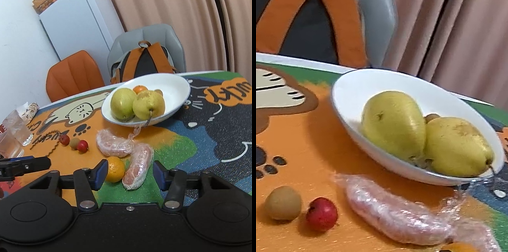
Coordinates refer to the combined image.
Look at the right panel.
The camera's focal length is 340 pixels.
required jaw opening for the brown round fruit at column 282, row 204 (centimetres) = 2.9
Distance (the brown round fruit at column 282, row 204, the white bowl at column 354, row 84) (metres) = 0.200
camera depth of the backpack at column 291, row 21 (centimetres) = 66.6
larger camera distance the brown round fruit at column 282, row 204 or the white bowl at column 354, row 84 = white bowl
